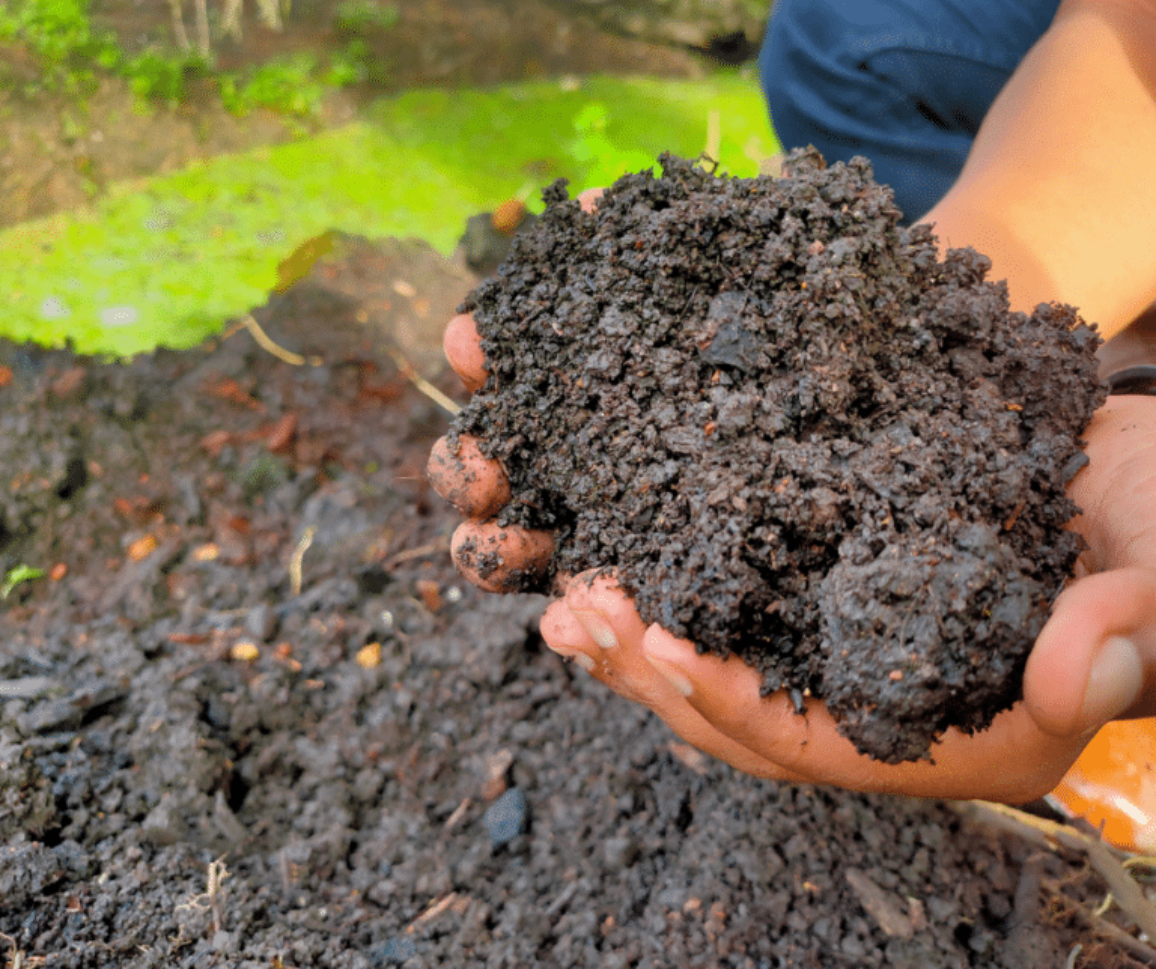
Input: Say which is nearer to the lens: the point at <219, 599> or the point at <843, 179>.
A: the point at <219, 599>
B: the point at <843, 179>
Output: B
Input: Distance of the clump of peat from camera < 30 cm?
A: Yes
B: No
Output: A
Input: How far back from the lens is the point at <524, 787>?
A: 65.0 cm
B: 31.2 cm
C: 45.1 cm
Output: B
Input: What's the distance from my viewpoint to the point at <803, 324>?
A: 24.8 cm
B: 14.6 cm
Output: A
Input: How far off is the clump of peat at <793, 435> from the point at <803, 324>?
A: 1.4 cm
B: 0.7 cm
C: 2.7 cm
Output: C
